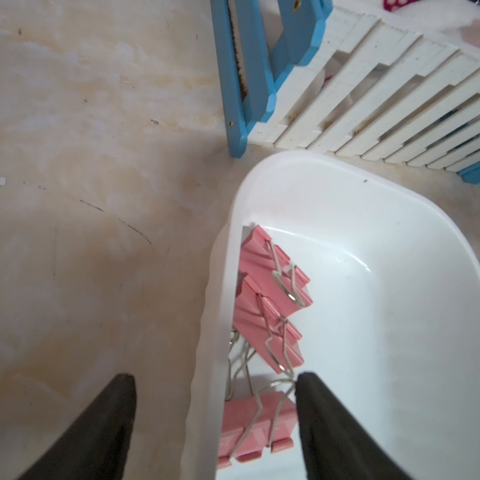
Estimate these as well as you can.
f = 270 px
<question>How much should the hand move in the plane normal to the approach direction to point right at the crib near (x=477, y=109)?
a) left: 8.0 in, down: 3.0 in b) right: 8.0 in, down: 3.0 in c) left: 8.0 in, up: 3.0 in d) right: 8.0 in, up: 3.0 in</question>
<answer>d</answer>
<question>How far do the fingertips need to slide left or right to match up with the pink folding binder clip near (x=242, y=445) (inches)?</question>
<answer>right: 0.6 in</answer>
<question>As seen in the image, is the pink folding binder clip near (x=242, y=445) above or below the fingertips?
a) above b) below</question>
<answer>b</answer>
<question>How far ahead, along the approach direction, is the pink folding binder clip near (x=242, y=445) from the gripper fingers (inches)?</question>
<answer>0.6 in</answer>
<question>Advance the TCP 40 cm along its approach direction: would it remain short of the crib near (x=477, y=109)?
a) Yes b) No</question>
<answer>b</answer>
